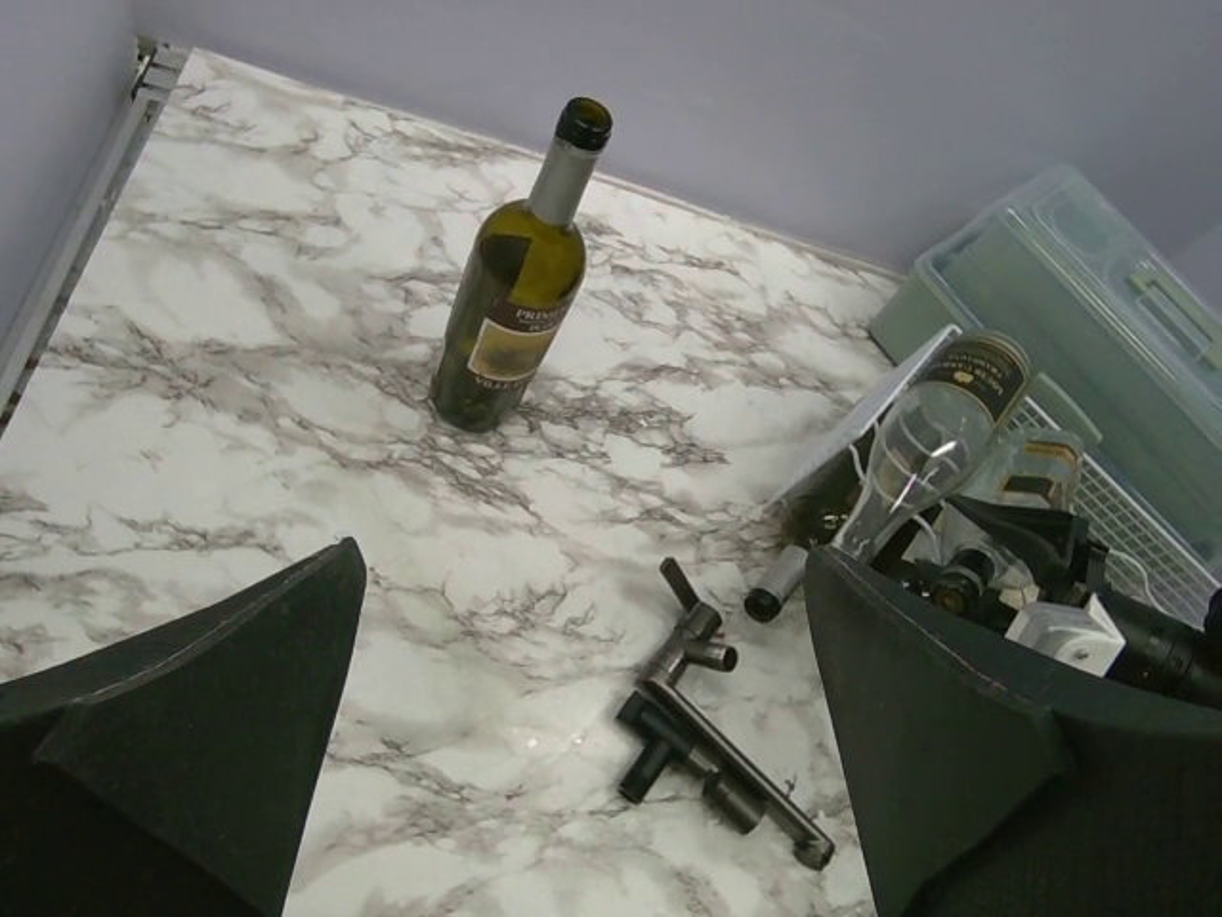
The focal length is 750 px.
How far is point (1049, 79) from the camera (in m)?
0.746
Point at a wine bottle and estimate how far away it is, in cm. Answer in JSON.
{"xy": [524, 272], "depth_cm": 46.8}
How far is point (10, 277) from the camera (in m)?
0.532
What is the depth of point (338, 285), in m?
0.637
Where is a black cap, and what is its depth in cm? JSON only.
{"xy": [583, 125], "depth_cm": 39.5}
